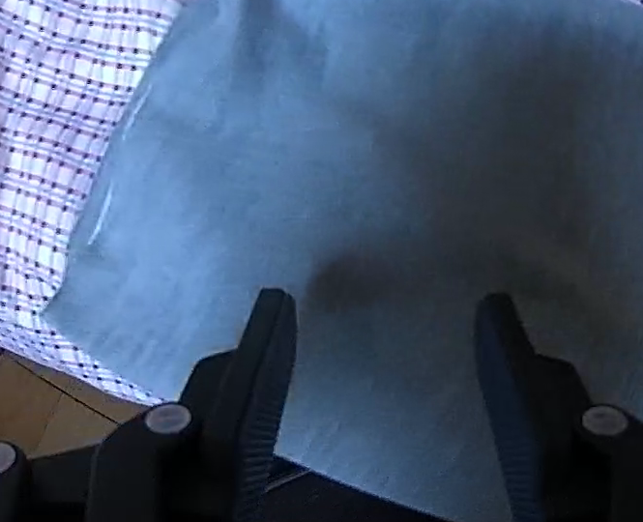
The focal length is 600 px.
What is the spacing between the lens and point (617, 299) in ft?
0.487

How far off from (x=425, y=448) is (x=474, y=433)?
0.50 inches

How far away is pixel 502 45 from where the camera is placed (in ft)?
0.526

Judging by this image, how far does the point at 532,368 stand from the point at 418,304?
0.058 m

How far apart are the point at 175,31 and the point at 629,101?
0.458 feet

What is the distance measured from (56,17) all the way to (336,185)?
0.121m

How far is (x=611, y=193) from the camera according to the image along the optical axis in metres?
0.153

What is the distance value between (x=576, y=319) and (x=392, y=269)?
0.169ft

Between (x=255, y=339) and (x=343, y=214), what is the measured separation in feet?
0.197

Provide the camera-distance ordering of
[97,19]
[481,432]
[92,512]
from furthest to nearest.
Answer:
[97,19]
[481,432]
[92,512]

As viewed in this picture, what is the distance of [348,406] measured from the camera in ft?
0.484

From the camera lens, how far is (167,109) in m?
0.162

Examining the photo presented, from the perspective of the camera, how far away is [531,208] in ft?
0.505

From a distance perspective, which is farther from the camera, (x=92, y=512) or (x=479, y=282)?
(x=479, y=282)

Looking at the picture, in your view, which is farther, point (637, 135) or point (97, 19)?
point (97, 19)

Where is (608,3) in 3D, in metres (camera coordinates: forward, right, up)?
(0.161, 0.092, 0.080)

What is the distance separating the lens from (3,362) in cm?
61.6

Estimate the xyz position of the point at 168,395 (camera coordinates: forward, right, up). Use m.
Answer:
(0.150, -0.040, -0.036)

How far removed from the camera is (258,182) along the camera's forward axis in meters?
0.159

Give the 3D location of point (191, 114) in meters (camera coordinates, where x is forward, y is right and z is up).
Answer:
(0.162, -0.037, 0.040)

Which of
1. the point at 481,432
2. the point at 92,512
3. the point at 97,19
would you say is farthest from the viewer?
the point at 97,19

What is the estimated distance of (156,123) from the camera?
0.533ft

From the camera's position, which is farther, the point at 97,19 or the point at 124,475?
the point at 97,19
